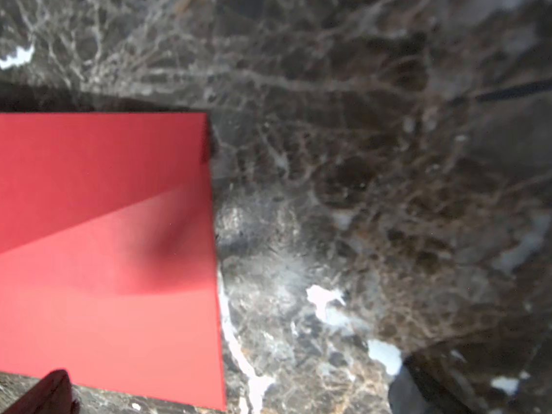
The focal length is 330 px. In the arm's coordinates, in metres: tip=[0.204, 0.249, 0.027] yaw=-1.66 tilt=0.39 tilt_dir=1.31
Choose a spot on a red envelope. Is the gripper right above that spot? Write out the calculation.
Red envelope: at (8, 243)
Spot straight below the gripper: (255, 335)
Gap right in the image ~ -0.081 m
Gap up in the image ~ 0.027 m
Image right, in the arm's axes = (cos(yaw), sin(yaw)) = (cos(-1.66), sin(-1.66)) = (-0.089, -0.996)
Image up, in the arm's axes = (-sin(yaw), cos(yaw)) = (0.996, -0.089)
Move = gap right * image right + gap up * image up = -0.081 * (-0.089, -0.996) + 0.027 * (0.996, -0.089) = (0.034, 0.078) m
New position = tip + move = (0.204, 0.249) + (0.034, 0.078) = (0.238, 0.327) m
Distance to move = sqrt(0.034**2 + 0.078**2) = 0.085 m
Lined up (within 0.02 m)? 0.085 >= 0.02, so no
